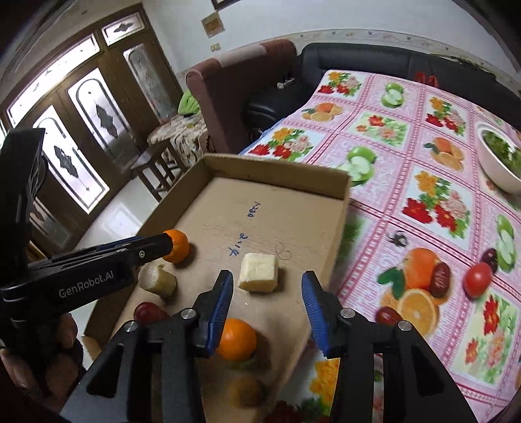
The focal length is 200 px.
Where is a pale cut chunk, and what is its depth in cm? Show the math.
Position in the image: (258, 272)
Opposite edges: (240, 271), (278, 275)
Apparent size = √((278 - 240)² + (275 - 271)²) = 38 px
True size ≈ 3.0 cm
Depth = focal length · true size / apparent size = 200 · 3.0 / 38 = 15.8 cm
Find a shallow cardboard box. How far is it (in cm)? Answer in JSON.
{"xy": [277, 169], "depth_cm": 22.5}
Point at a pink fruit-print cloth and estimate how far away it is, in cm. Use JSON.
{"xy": [423, 146], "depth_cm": 22.7}
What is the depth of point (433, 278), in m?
0.123
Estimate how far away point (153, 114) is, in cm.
229.5
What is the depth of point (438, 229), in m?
0.156
